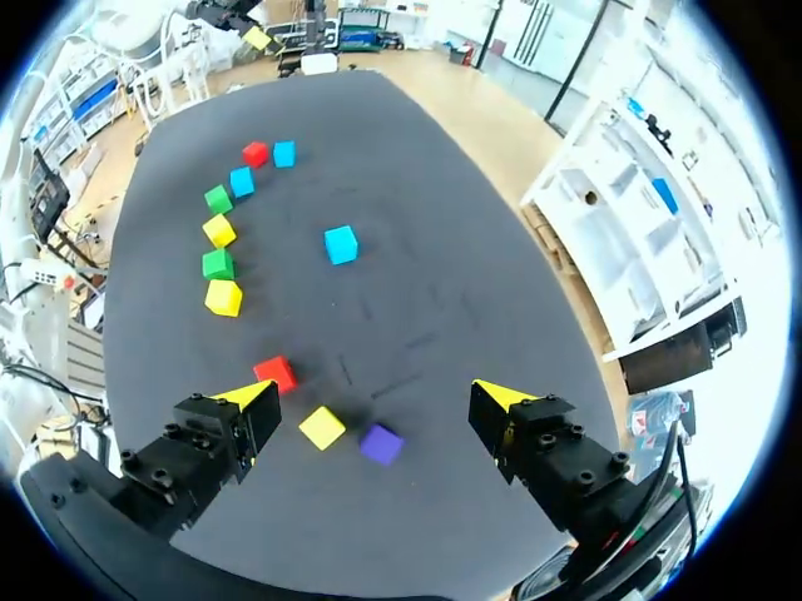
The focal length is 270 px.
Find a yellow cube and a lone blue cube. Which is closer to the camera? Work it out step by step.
Yellow cube: at (322, 427), depth ≈ 20.8 cm
Lone blue cube: at (340, 244), depth ≈ 28.8 cm
Compare the depths: 20.8 < 28.8
Closer to the camera: yellow cube
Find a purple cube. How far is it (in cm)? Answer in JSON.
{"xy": [382, 441], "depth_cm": 20.9}
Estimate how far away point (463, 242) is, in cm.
35.1
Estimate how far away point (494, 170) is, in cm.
157.3
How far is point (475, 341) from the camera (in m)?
0.294
